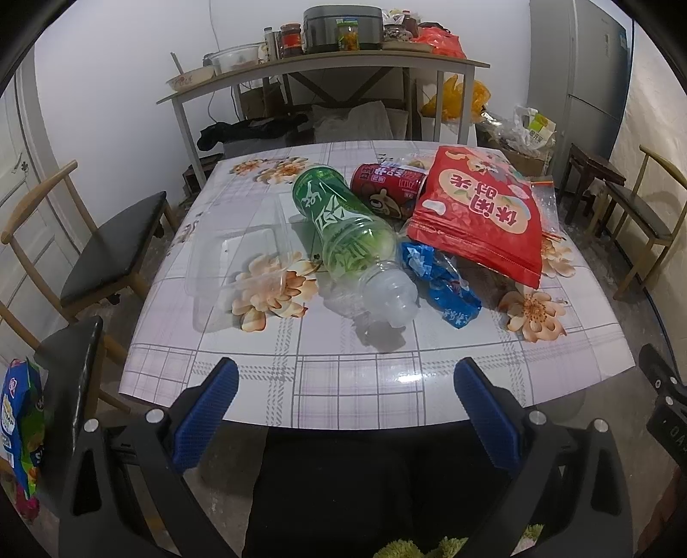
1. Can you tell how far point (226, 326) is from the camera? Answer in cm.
I'd say 23.5 cm.
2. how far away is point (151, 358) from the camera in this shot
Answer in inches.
8.3 in or so.
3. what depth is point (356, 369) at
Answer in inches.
Looks like 7.8 in.
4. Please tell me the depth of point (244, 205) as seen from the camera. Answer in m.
Around 0.395 m.
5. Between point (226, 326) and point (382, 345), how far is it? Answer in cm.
14.7 cm
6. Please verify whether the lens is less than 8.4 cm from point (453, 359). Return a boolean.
False
